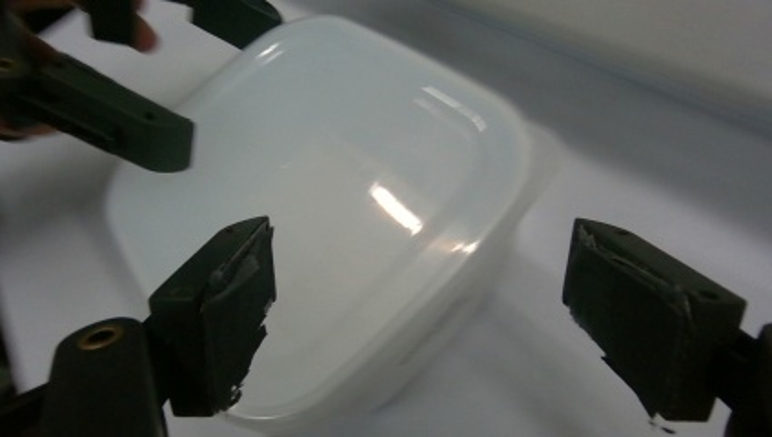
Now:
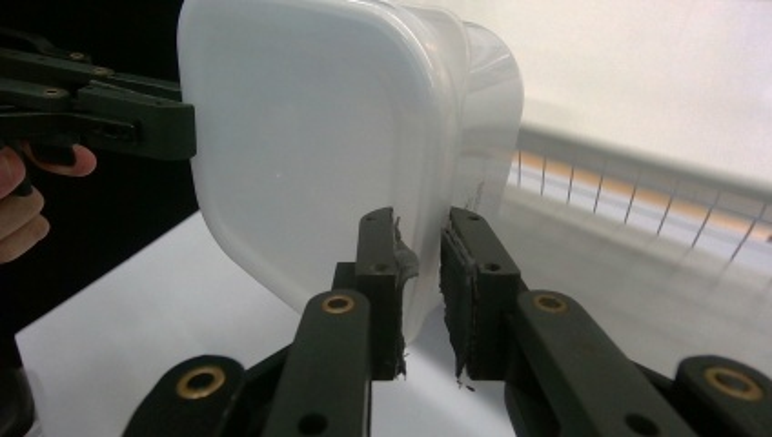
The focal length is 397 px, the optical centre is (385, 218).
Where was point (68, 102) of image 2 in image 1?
moved
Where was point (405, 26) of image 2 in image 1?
moved
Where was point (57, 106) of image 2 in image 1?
moved
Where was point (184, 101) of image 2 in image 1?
moved
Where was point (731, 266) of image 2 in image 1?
out of view
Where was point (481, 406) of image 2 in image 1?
[536, 142]
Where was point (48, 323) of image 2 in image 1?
out of view
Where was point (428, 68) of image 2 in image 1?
moved
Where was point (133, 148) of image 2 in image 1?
moved
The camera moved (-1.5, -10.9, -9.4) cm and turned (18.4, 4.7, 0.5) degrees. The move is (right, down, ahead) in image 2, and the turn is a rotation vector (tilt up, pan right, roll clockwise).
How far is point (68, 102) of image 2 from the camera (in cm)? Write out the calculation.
Same point in image 1: it moved, so can't triangulate
Depth by eye ≈ 15.0 cm
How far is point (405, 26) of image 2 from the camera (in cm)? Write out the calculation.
Same point in image 1: it moved, so can't triangulate
Depth by eye ≈ 9.2 cm
